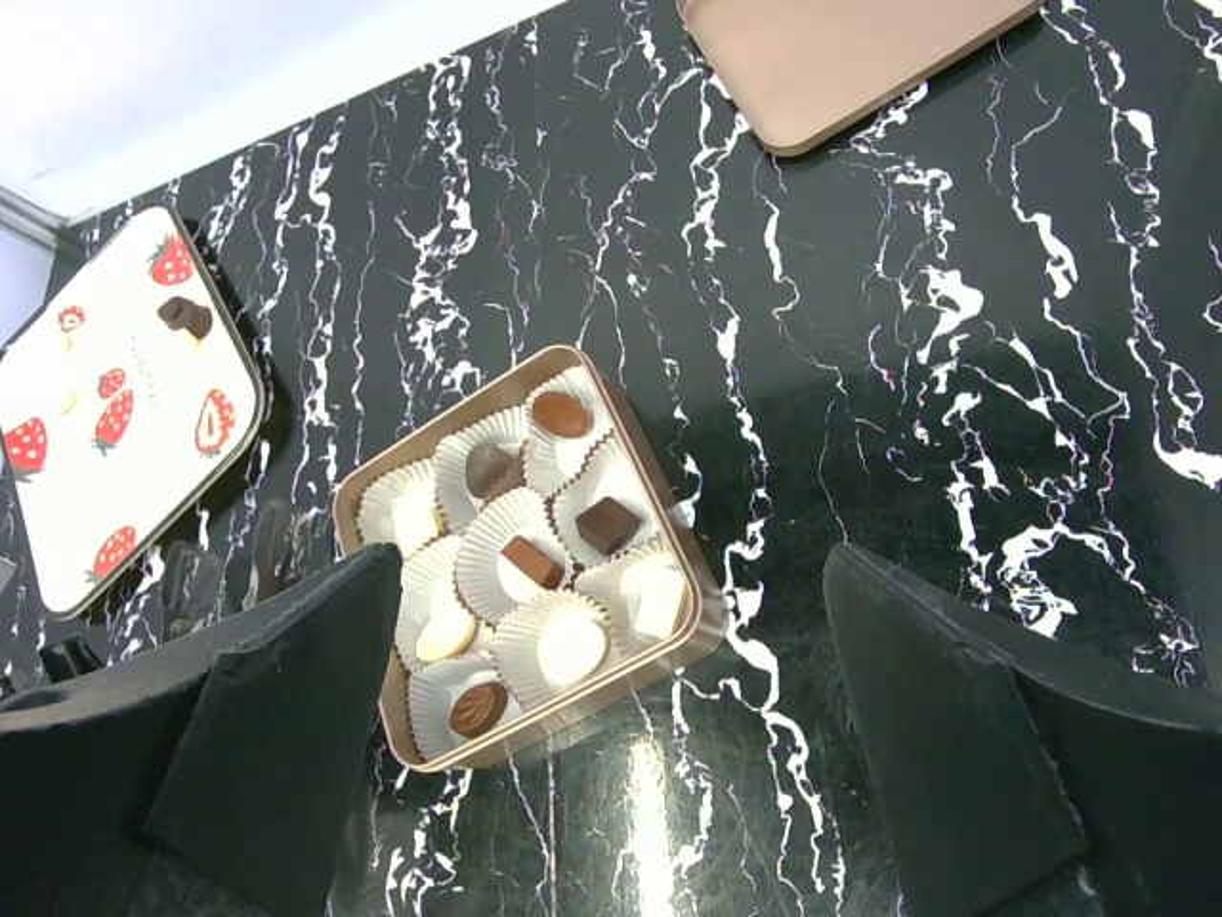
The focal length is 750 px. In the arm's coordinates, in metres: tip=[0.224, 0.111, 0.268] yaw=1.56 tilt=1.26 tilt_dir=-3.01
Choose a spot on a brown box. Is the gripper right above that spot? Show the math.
Brown box: pixel (575, 709)
Where the gripper would land: (829, 673)
Offset right in the image ≈ -0.122 m
Offset up in the image ≈ -0.015 m
Image right, in the arm's axes = (cos(yaw), sin(yaw)) = (cos(1.56), sin(1.56)) = (0.011, 1.000)
Image up, in the arm's axes = (-sin(yaw), cos(yaw)) = (-1.000, 0.011)
Move = offset right × image right + offset up × image up = -0.122 × (0.011, 1.000) + (-0.015) × (-1.000, 0.011) = (0.014, -0.122) m
Goal = tip + move = (0.224, 0.111) + (0.014, -0.122) = (0.238, -0.011) m
Length of the move = √(0.014² + (-0.122)²) = 0.123 m
Lined up (within 0.02 m)? 0.123 ≥ 0.02, so no
